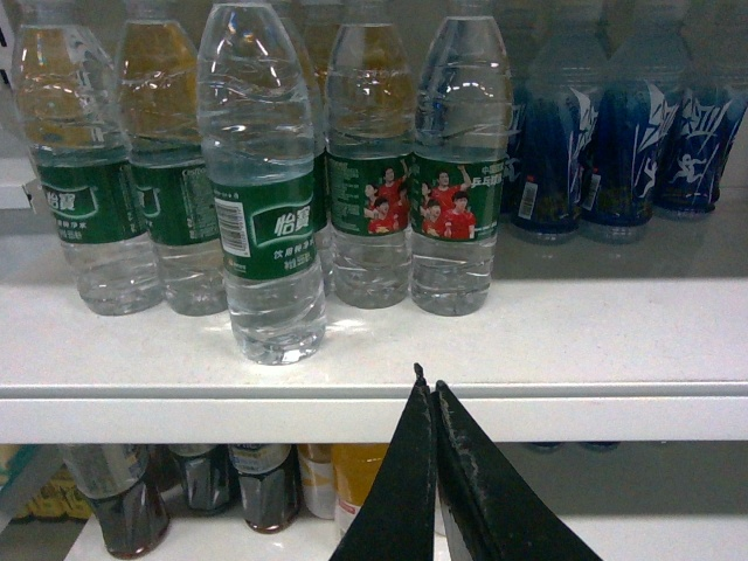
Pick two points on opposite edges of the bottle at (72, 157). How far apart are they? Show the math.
Actual size ≈ 5.6 cm
Edge pixels: (36, 165), (124, 146)
Size in the image = √((124 − 36)² + (165 − 146)²) = 90 px
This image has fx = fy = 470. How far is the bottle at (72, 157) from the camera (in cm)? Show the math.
Depth = focal length × actual size / size in the image = 470 × 5.6 / 90 = 29.2 cm
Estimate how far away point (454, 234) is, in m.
0.317
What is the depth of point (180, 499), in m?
0.540
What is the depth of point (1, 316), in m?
0.357
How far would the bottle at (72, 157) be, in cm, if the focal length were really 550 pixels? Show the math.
Depth = focal length × actual size / size in the image = 550 × 5.6 / 90 = 34.2 cm
